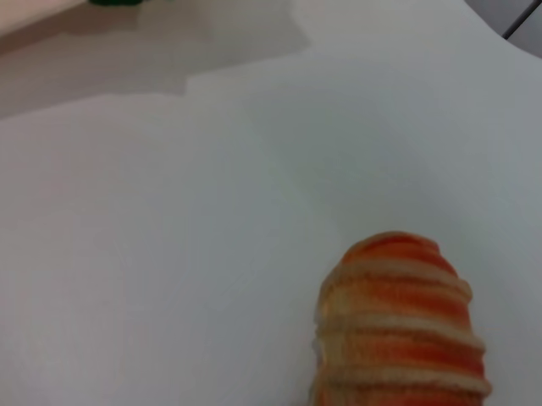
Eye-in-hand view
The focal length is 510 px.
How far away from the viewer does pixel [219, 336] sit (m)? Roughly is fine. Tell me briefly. The distance from the camera to pixel [219, 336] is 0.19 m.
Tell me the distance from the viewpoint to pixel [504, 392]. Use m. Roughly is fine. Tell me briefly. Pixel [504, 392] lies at roughly 0.21 m from the camera.
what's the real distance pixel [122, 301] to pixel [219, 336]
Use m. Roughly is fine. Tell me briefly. Going straight from pixel [122, 301] to pixel [219, 336] covers 0.04 m.
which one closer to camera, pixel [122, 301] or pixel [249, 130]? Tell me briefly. Of pixel [122, 301] and pixel [249, 130], the one in front from the camera's view is pixel [122, 301].
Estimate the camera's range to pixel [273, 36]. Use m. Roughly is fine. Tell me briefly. The z-distance from the camera to pixel [273, 36] is 0.26 m.
